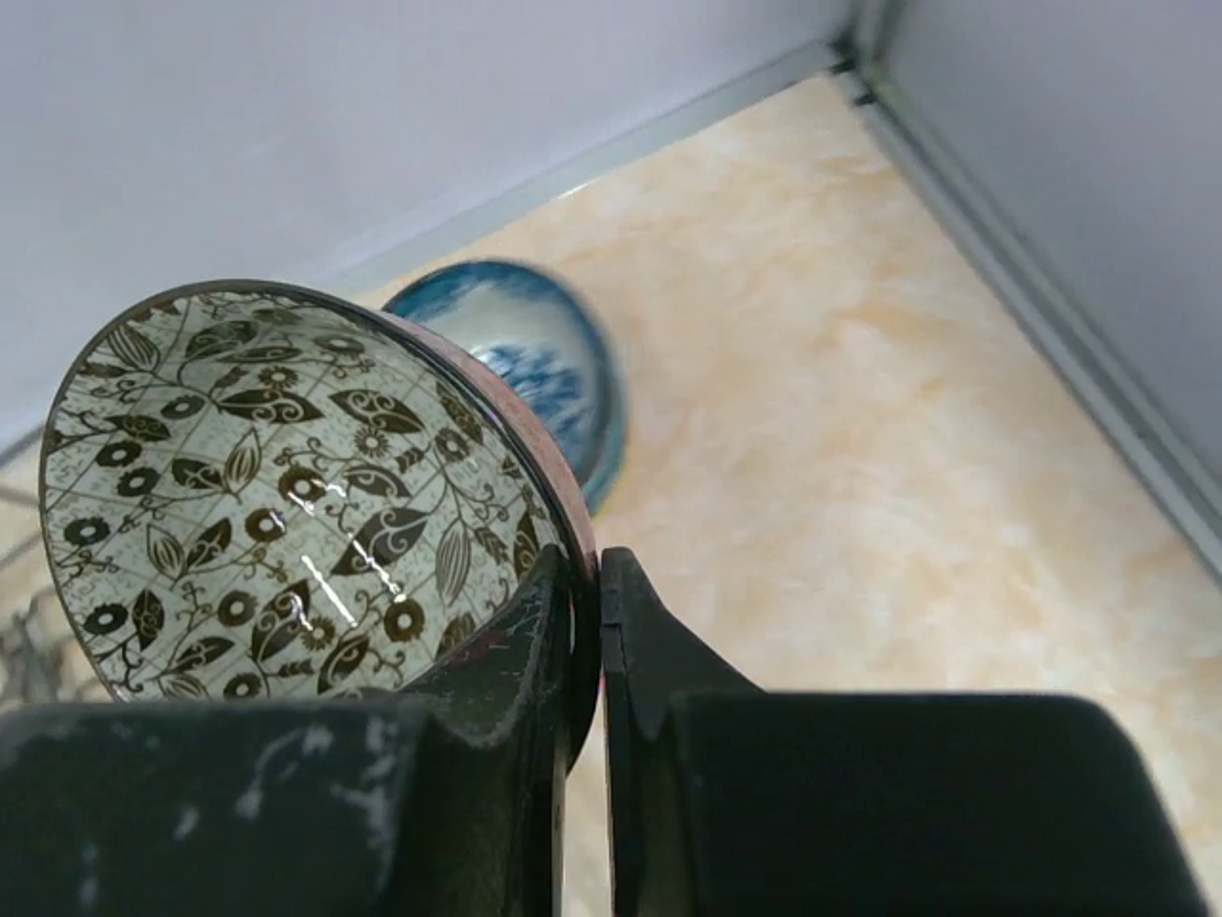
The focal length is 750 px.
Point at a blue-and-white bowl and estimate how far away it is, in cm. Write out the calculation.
Location: (503, 310)
Edge pixels: (444, 268), (623, 442)
Apparent span = sqrt((623 - 444)**2 + (442 - 268)**2) = 250 px
True span ~ 10.7 cm
Distance = focal length * true span / apparent span = 750 * 10.7 / 250 = 32.1 cm
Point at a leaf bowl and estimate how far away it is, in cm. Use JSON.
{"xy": [294, 495], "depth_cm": 17.5}
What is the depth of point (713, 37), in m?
0.45
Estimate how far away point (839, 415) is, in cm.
39.2
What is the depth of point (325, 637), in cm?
17.5
